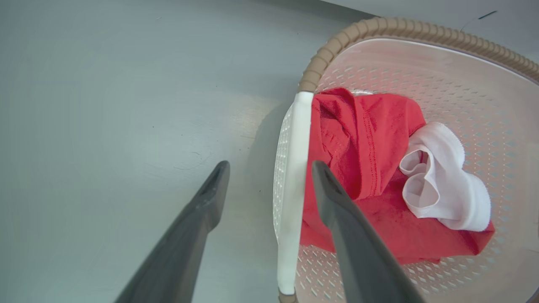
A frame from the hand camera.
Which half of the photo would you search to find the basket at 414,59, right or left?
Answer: right
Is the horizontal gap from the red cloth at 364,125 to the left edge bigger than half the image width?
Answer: yes
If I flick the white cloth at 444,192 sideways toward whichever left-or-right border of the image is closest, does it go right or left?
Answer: right
